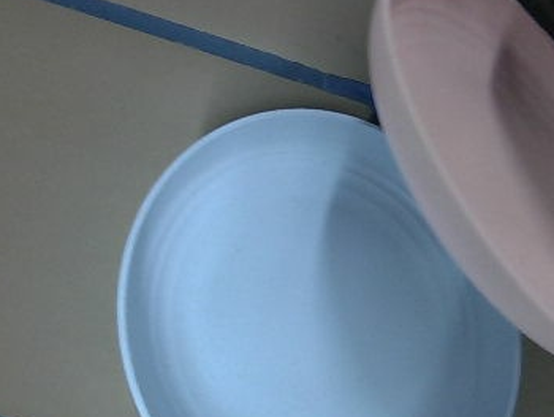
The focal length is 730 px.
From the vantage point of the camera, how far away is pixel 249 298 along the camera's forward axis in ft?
1.205

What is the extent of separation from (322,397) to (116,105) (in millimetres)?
189

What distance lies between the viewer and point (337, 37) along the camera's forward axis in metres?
0.396

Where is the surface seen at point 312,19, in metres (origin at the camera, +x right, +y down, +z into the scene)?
(0.019, -0.099, 0.396)

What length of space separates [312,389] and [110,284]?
12.9cm

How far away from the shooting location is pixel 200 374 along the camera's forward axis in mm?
348

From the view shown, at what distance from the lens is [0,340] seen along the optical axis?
41.5 cm

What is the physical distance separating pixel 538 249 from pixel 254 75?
17.5 cm

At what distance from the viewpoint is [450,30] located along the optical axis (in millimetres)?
338

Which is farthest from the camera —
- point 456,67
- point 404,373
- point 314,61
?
point 314,61

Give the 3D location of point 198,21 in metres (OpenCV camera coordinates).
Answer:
(-0.041, -0.098, 0.399)

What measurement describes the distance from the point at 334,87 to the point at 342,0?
1.77 inches

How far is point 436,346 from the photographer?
36.9cm

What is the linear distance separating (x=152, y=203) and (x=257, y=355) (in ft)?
0.320

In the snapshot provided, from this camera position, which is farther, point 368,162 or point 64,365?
point 64,365

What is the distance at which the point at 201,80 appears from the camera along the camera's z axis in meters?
0.401

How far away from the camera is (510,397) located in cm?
34.8

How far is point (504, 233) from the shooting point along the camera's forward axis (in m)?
0.311

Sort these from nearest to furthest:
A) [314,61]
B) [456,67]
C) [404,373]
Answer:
[456,67] → [404,373] → [314,61]

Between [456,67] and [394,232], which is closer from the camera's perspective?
[456,67]

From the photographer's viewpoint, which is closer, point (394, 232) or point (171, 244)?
point (171, 244)

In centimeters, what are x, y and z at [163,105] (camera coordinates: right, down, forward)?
(-6.0, -5.5, 40.3)

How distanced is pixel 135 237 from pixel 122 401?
0.473 ft
